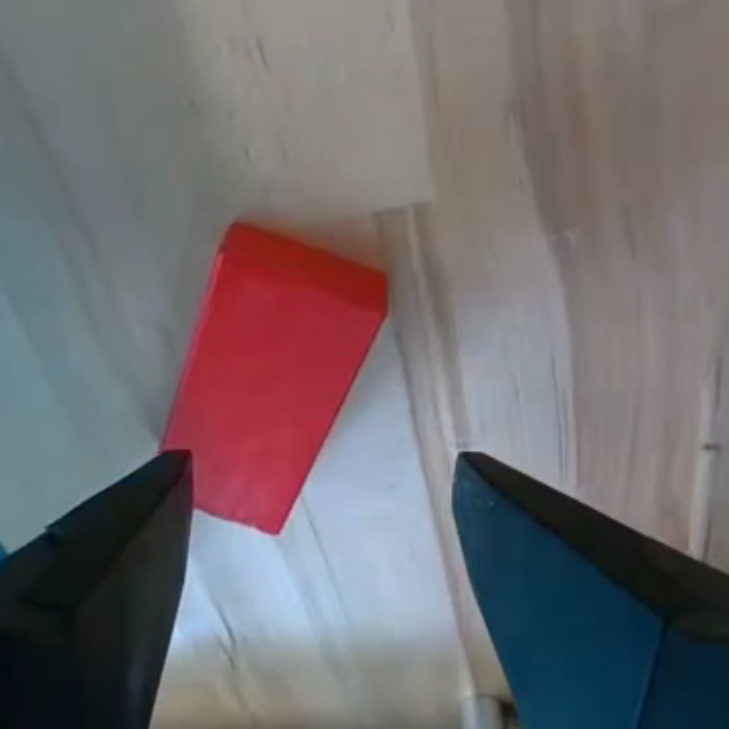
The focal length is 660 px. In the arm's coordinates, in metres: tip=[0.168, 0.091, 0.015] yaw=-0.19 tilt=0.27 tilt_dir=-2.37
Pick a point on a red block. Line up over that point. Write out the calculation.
Red block: at (276, 375)
Spot straight below the gripper: (344, 423)
Offset right in the image ≈ -0.013 m
Offset up in the image ≈ 0.011 m
Image right, in the arm's axes = (cos(yaw), sin(yaw)) = (cos(-0.19), sin(-0.19)) = (0.982, -0.189)
Image up, in the arm's axes = (-sin(yaw), cos(yaw)) = (0.189, 0.982)
Move = offset right × image right + offset up × image up = -0.013 × (0.982, -0.189) + 0.011 × (0.189, 0.982) = (-0.011, 0.013) m
New position = tip + move = (0.168, 0.091) + (-0.011, 0.013) = (0.157, 0.104) m
Length of the move = √((-0.011)² + 0.013²) = 0.017 m
Already lined up (within 0.02 m)? 0.017 < 0.02, so yes
